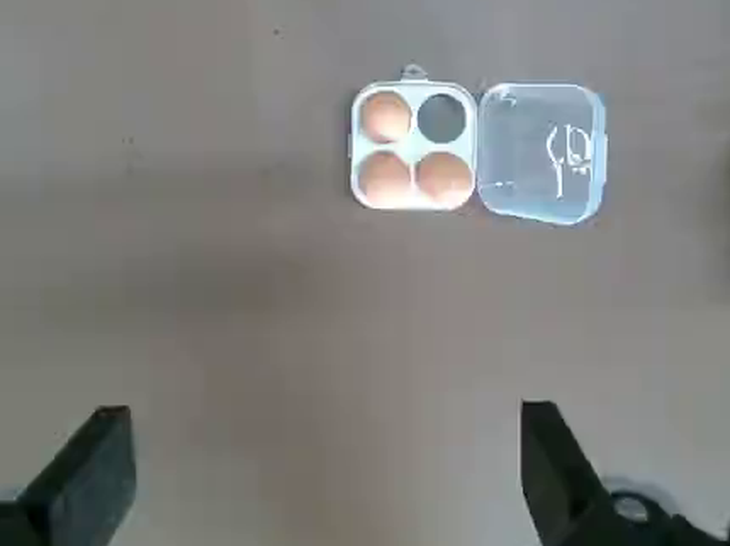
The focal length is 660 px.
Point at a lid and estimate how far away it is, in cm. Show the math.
Position in the image: (542, 141)
Endpoints: (539, 220), (544, 83)
Apparent span = √((544 - 539)² + (220 - 83)²) = 137 px
True span ≈ 10.4 cm
Distance = focal length × true span / apparent span = 660 × 10.4 / 137 = 50.1 cm
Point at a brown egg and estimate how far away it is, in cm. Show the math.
Position in the image: (443, 175)
Endpoints: (424, 157), (466, 199)
Apparent span = √((466 - 424)² + (199 - 157)²) = 59 px
True span ≈ 4.8 cm
Distance = focal length × true span / apparent span = 660 × 4.8 / 59 = 53.7 cm
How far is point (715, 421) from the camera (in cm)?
60.3
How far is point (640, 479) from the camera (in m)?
0.608
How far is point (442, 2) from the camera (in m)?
0.554
